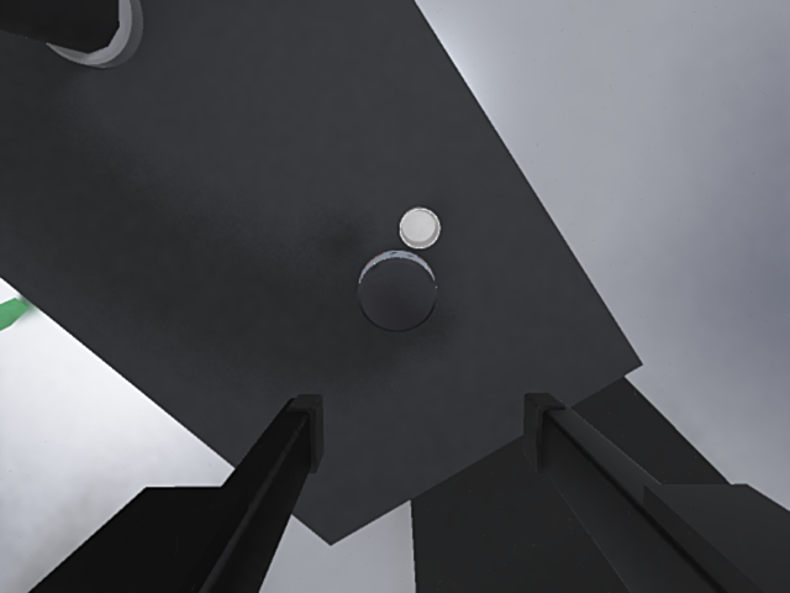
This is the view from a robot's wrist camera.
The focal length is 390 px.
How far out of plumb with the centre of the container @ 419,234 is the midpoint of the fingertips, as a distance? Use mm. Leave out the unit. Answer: 25
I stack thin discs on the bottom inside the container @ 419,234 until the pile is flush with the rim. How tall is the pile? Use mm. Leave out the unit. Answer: 17
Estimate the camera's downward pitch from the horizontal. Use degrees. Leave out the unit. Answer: 68
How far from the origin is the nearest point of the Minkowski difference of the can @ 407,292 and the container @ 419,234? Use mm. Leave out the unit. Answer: 10
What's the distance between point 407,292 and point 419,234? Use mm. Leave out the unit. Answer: 63
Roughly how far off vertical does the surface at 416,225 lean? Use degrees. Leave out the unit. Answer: 90
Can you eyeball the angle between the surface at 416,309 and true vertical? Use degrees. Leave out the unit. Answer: 90
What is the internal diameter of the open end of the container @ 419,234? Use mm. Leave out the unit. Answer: 39
